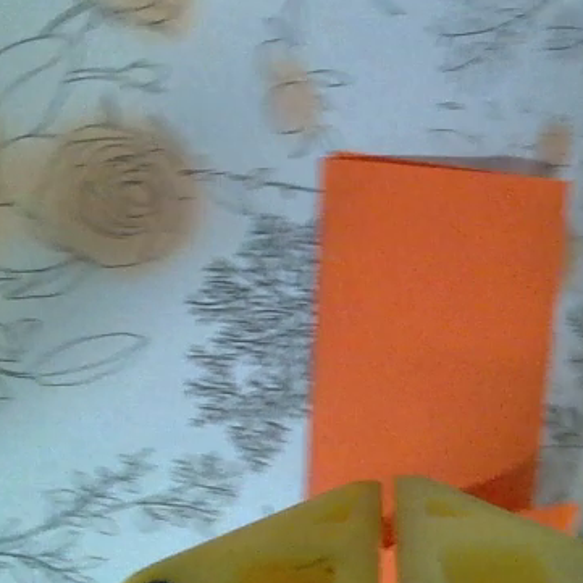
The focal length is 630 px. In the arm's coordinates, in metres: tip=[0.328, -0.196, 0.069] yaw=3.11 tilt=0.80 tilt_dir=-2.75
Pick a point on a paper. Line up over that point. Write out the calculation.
Paper: at (441, 254)
Going straight down, the gripper lands at: (206, 413)
Error right in the image ≈ 0.070 m
Error up in the image ≈ 0.029 m
Image right, in the arm's axes = (cos(yaw), sin(yaw)) = (cos(3.11), sin(3.11)) = (-1.000, 0.032)
Image up, in the arm's axes = (-sin(yaw), cos(yaw)) = (-0.032, -1.000)
Move = error right × image right + error up × image up = 0.070 × (-1.000, 0.032) + 0.029 × (-0.032, -1.000) = (-0.071, -0.027) m
Goal = tip + move = (0.328, -0.196) + (-0.071, -0.027) = (0.257, -0.223) m
Distance to move = √((-0.071)² + (-0.027)²) = 0.076 m
Lined up before moving (within 0.02 m)? 0.076 ≥ 0.02, so no
